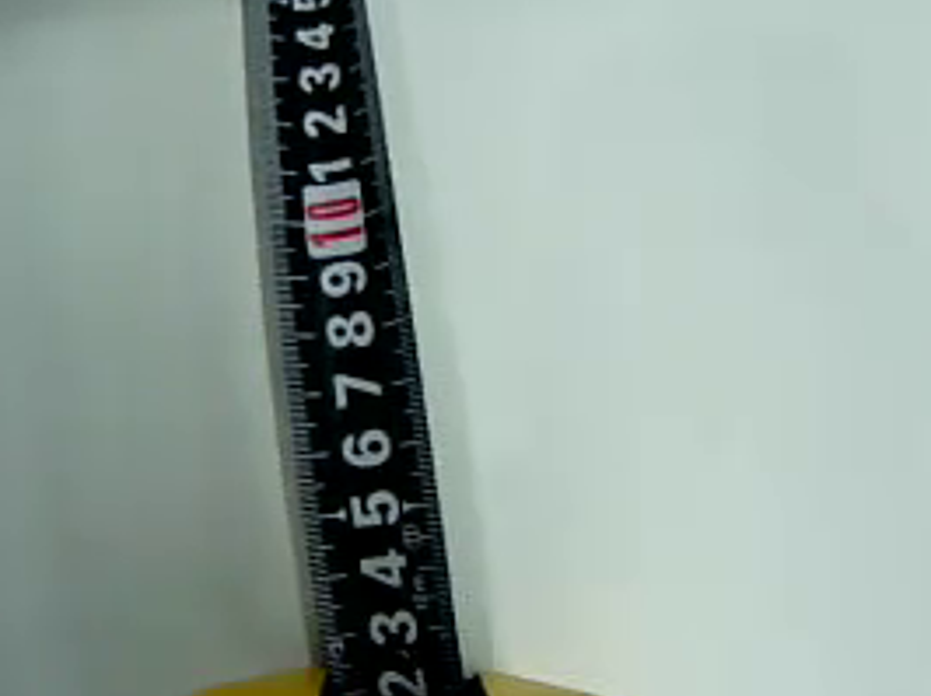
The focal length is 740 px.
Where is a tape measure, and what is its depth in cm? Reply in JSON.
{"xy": [341, 320], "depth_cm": 12.7}
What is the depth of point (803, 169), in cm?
14.1
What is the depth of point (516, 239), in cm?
14.2
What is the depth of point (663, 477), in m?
0.13
